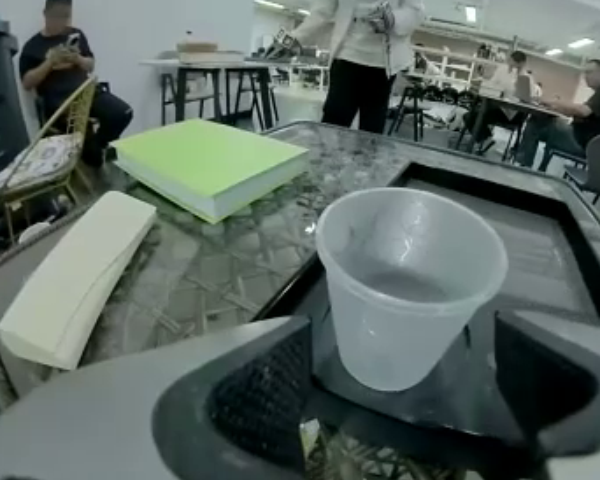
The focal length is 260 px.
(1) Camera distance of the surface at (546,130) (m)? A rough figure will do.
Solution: That's 1.40 m.
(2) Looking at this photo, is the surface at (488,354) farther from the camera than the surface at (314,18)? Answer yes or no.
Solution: no
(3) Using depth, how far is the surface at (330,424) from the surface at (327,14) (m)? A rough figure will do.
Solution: About 1.64 m, straight-line.
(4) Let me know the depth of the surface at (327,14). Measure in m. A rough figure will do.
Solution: 1.14 m from the camera.
